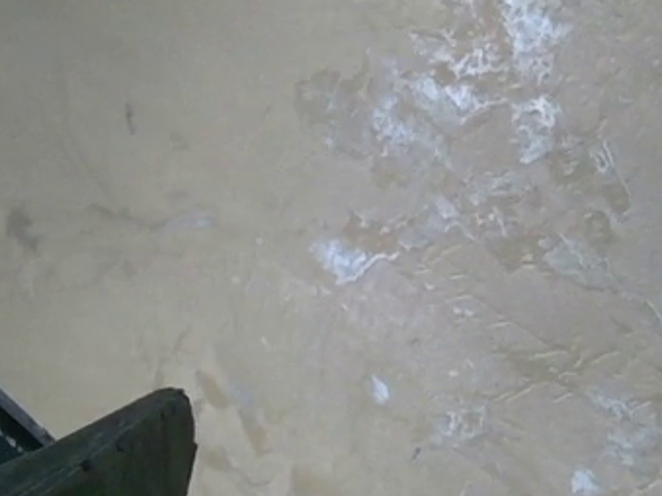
The distance between the camera and point x=303, y=338 comes out to 31.2 cm.
The depth at point x=229, y=307 is 32.9 cm.
From the viewpoint of this photo, point x=344, y=192 is 30.0 cm away.
The depth of point x=250, y=436 is 32.6 cm.
From point x=303, y=338 to point x=248, y=338 it is 2.4 cm.
Judging by eye, point x=248, y=338 is 32.5 cm from the camera.
Point x=332, y=280 is at a depth of 30.4 cm.
